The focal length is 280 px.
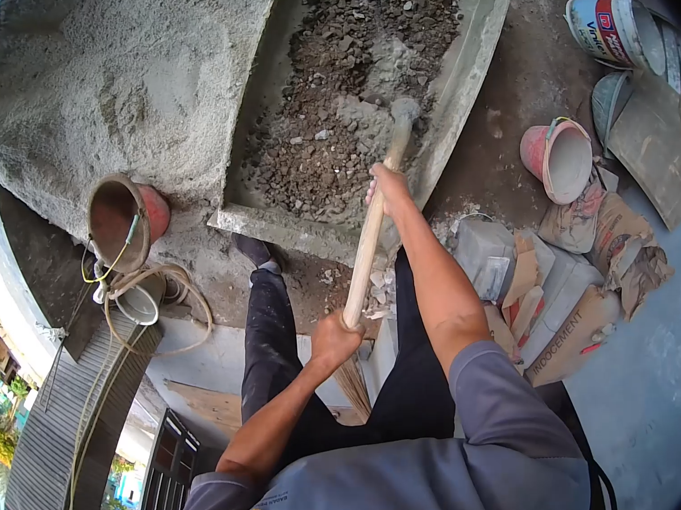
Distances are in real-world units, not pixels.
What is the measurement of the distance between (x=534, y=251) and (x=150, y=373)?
97.17 inches

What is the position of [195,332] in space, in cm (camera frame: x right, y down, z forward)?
(-78.0, 41.6, 129.7)

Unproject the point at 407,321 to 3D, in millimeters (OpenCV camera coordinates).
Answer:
(166, 163, 654)

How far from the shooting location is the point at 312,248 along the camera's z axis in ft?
2.286

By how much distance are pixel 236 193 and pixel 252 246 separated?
0.838 ft

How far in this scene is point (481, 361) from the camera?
26.6 cm

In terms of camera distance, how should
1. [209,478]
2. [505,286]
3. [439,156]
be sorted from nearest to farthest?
1. [209,478]
2. [439,156]
3. [505,286]

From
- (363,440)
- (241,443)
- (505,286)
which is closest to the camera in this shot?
(241,443)

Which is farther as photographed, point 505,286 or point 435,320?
point 505,286

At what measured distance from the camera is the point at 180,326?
127.3 centimetres

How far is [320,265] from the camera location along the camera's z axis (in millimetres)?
1082

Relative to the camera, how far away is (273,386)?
525mm

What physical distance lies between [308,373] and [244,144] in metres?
0.564

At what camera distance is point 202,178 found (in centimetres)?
68.5

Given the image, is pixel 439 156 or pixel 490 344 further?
pixel 439 156

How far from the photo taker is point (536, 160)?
27.49 inches

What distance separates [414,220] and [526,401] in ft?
1.139

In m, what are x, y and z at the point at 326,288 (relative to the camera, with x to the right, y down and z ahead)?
(-0.058, 0.142, 1.149)

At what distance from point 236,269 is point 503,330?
1054 mm

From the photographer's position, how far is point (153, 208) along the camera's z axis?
2.120ft

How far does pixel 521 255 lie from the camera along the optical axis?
2.525 feet

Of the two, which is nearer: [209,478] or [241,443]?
[209,478]

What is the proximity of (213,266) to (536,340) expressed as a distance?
147.9 cm
